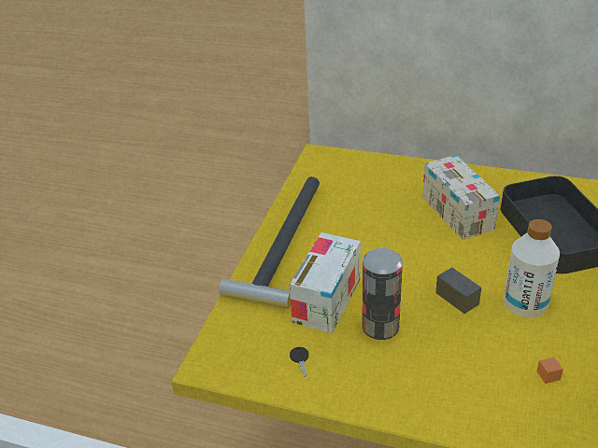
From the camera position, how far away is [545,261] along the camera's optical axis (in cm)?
104.8

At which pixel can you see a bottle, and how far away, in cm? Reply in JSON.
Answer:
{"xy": [532, 271], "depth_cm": 105.6}

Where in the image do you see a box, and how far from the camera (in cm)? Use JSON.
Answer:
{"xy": [325, 282], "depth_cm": 107.1}

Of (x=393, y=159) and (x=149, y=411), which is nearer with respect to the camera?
(x=393, y=159)

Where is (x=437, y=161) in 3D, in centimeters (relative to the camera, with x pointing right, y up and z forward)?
(23.8, 10.6, 130.8)

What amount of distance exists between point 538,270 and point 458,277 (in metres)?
0.123

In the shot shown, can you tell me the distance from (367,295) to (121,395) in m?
1.097

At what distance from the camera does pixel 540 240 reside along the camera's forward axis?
3.428ft

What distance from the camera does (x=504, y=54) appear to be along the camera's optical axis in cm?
134.1

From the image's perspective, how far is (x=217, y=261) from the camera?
91.64 inches

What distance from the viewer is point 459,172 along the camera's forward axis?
1281 mm

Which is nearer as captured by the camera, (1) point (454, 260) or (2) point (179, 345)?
(1) point (454, 260)

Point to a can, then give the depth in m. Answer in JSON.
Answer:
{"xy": [381, 293], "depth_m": 1.025}

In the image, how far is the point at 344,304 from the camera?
3.705 feet

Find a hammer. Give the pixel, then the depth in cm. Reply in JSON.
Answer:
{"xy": [273, 258], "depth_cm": 120.1}

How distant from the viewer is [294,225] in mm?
1272

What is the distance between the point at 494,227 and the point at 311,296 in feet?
1.231

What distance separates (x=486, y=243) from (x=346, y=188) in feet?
0.910

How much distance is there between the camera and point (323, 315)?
1084mm

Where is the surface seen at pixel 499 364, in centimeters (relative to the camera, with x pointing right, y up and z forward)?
(27.2, -19.1, 104.2)
